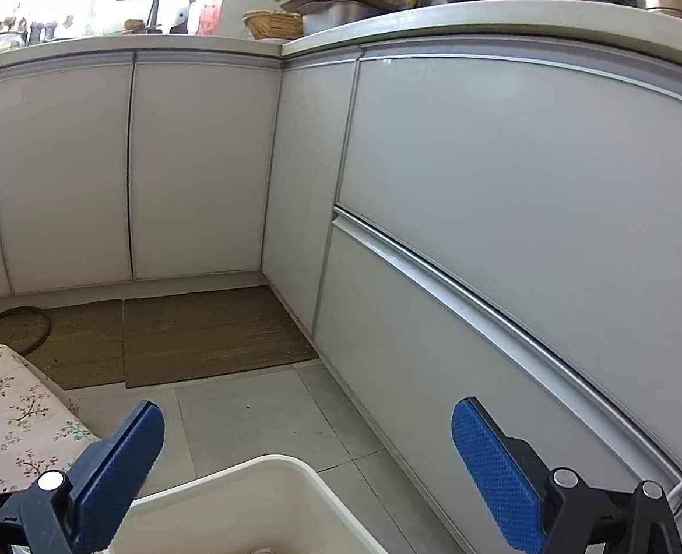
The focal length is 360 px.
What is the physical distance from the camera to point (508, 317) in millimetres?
379

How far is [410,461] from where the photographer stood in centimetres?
53.6

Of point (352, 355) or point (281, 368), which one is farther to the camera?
point (281, 368)

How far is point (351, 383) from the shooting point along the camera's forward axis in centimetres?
69.0

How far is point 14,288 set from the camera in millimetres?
716

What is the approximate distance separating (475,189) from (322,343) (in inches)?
19.71

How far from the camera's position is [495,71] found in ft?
1.160

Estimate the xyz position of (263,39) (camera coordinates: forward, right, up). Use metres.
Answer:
(0.862, -0.204, 0.697)

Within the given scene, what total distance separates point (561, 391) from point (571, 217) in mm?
178

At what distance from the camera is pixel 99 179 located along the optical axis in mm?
750

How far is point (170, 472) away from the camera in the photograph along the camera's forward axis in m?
0.520

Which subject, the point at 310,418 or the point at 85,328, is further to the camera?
the point at 85,328

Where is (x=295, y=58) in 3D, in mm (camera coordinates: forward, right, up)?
(799, -102, 566)

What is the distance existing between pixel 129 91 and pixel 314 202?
0.555 meters

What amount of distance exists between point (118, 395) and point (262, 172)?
0.699 m

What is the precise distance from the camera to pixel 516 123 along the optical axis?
344 mm

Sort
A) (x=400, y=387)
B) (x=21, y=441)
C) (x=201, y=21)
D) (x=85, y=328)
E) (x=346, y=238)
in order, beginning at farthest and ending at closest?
(x=201, y=21) → (x=85, y=328) → (x=346, y=238) → (x=400, y=387) → (x=21, y=441)

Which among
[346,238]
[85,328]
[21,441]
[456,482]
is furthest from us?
[85,328]

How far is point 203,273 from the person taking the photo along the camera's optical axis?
103.2 centimetres

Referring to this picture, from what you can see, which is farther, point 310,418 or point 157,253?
point 157,253

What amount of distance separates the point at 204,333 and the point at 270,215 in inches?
15.07

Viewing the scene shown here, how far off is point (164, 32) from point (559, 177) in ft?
4.421

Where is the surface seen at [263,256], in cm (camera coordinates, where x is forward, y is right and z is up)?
(109.6, -24.0, 6.5)
